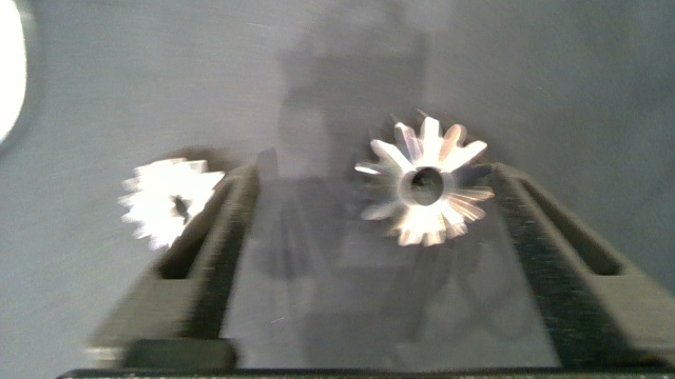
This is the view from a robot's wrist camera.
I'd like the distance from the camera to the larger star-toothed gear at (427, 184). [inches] about 5.3 inches
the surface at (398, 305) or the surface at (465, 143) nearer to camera the surface at (465, 143)
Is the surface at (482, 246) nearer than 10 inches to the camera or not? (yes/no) yes
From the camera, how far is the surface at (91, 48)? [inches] about 5.6 inches
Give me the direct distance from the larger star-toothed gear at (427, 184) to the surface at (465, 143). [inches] about 1.1 inches
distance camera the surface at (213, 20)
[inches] about 5.4 inches
